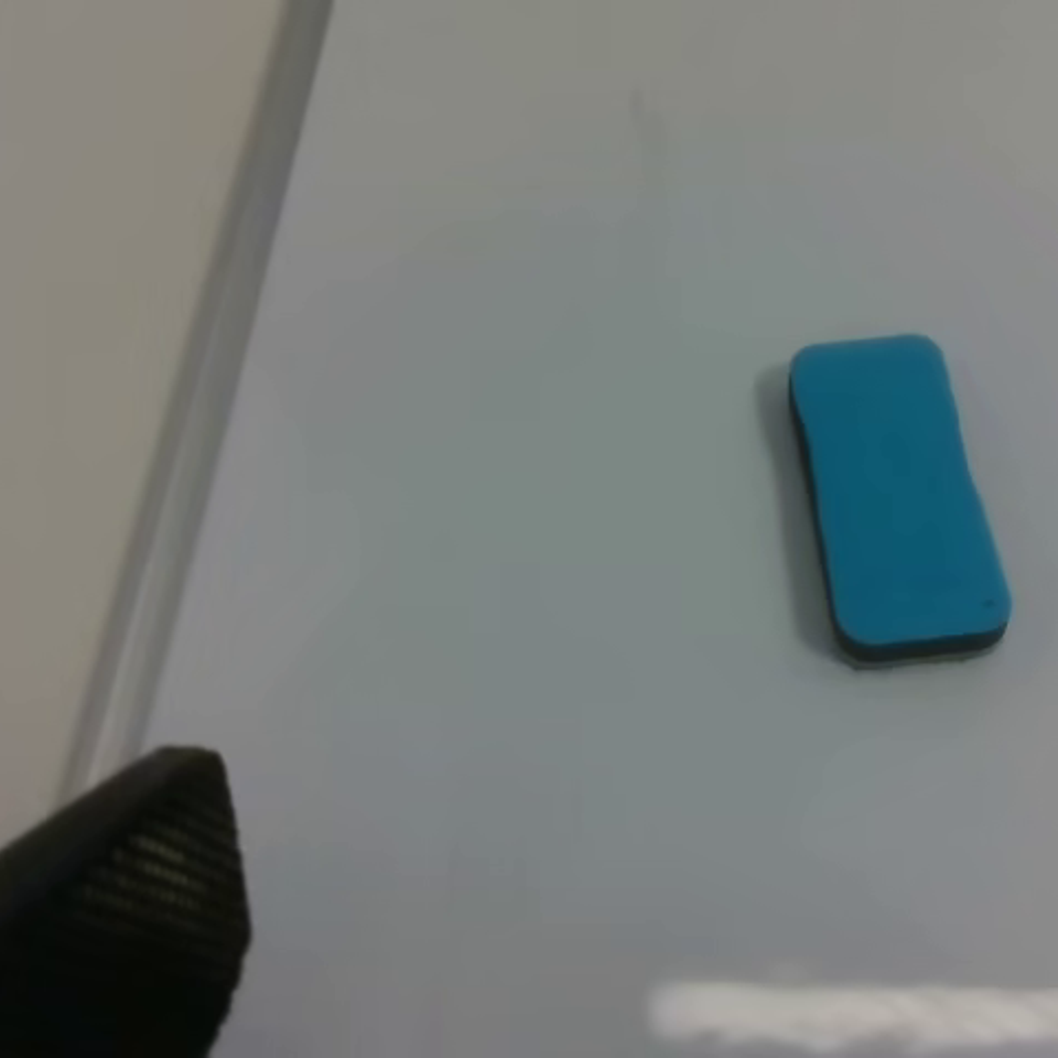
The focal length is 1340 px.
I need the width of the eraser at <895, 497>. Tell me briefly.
A gripper closing on the eraser at <895, 497> needs an opening of about 4.7 centimetres.

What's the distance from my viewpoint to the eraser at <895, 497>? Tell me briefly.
The range from the camera to the eraser at <895, 497> is 38.5 centimetres.

